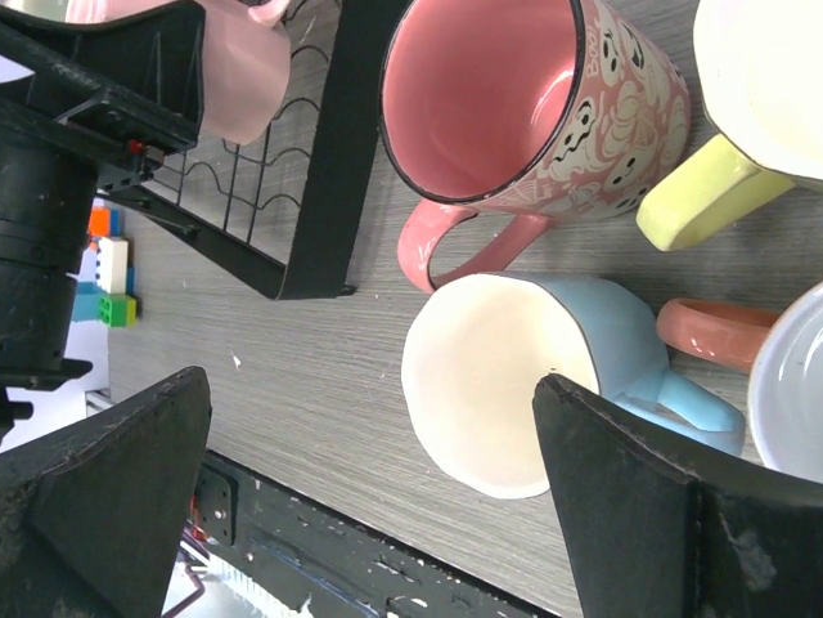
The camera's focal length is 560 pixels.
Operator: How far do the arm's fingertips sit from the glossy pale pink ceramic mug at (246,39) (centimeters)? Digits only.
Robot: 26.6
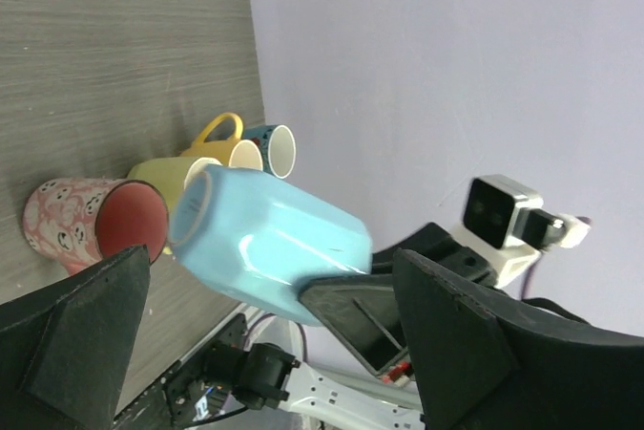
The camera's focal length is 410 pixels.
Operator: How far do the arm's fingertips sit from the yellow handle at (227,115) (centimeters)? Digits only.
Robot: 43.5
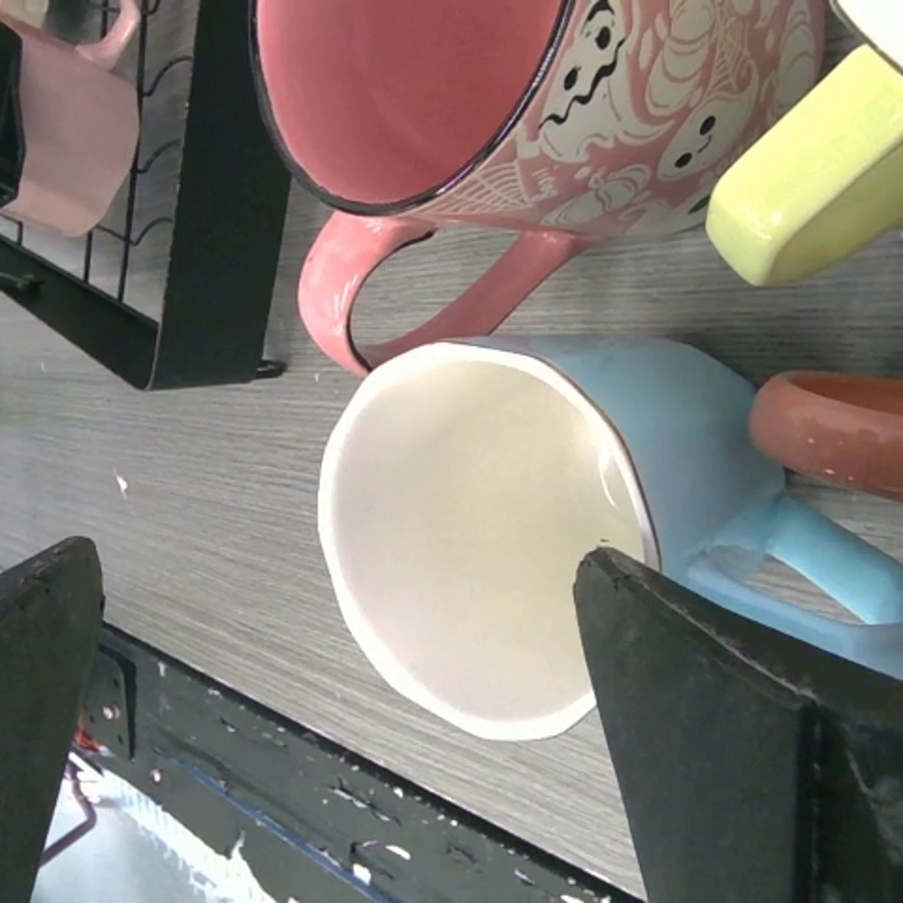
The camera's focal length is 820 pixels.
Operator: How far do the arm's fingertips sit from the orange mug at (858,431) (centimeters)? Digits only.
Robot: 9.3
